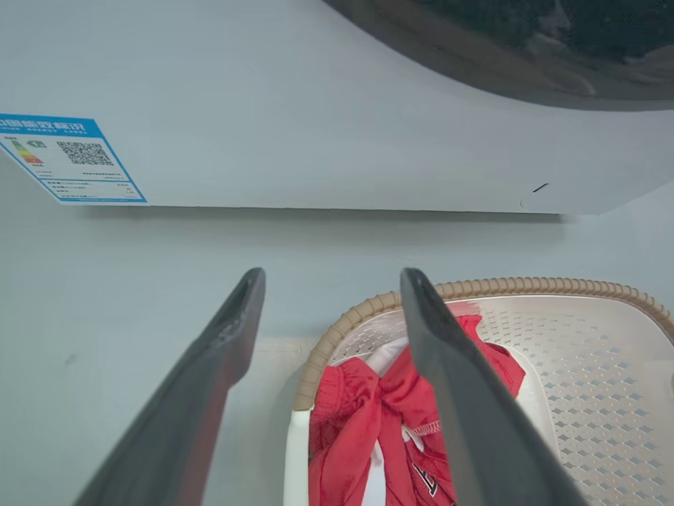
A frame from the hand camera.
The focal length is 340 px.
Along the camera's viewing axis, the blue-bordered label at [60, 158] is 0.213 m out.
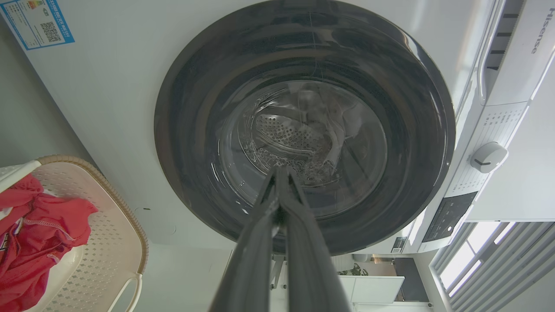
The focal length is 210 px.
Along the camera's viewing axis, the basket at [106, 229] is 0.422 m out.
